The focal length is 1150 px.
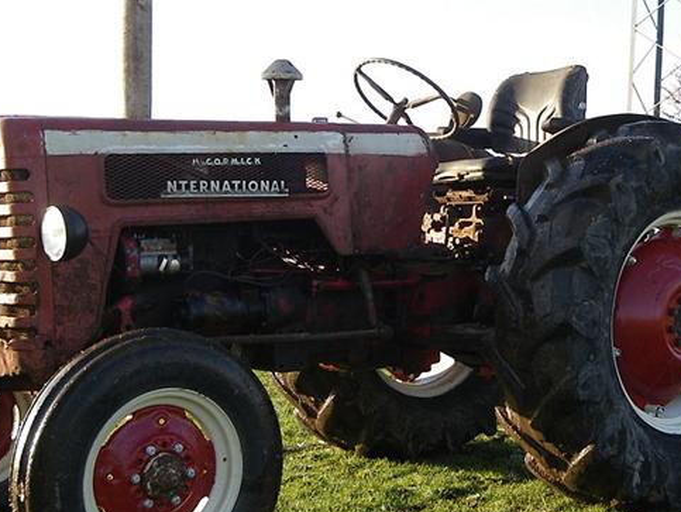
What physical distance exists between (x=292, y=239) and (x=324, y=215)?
21 centimetres

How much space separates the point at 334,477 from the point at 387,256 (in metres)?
1.31

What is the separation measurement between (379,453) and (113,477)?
101 inches

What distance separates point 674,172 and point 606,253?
619 millimetres

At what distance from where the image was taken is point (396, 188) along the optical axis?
16.1 feet

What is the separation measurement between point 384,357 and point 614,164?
1.31 m

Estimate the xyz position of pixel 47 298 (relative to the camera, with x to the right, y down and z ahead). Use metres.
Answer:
(-1.02, 0.15, 4.07)

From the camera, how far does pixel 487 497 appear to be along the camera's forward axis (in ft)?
17.0

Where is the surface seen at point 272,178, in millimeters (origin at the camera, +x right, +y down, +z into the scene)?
(-263, -303, 4547)

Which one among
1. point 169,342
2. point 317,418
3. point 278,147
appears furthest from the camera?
point 317,418

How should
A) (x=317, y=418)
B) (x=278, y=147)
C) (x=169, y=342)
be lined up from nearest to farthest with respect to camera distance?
(x=169, y=342)
(x=278, y=147)
(x=317, y=418)

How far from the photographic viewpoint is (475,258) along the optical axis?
17.0ft

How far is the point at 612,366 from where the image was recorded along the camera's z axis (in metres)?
4.49

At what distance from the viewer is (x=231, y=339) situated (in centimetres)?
437

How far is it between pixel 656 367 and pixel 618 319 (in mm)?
300

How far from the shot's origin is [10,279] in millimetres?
4052

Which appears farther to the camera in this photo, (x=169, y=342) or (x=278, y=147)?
(x=278, y=147)

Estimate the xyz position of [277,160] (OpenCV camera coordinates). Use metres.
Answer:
(-0.25, -0.38, 4.56)

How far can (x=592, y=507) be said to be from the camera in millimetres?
4949

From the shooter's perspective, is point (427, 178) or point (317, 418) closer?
point (427, 178)

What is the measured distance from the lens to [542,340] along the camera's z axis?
4.36 meters

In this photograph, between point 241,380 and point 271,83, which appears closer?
point 241,380

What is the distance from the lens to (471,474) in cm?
567
